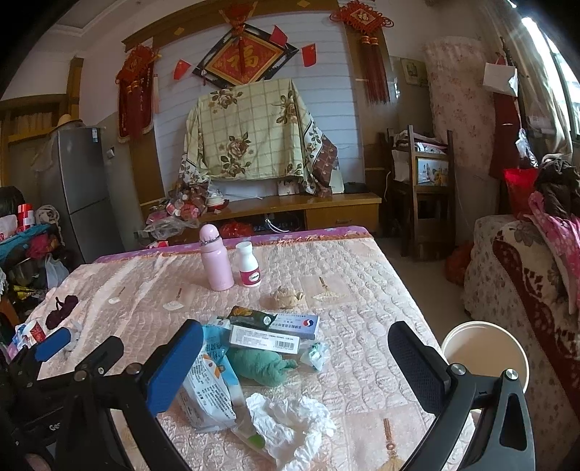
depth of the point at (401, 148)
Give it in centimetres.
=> The camera is 126.5 centimetres from the point at (401, 148).
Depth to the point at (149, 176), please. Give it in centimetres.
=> The camera is 166.4 centimetres from the point at (149, 176).
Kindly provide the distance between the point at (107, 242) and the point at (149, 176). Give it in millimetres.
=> Roughly 729 millimetres.
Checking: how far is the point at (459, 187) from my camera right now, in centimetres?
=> Looks like 122.2 centimetres.
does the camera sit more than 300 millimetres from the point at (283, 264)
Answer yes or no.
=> Yes.
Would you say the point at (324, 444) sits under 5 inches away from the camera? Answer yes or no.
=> No.
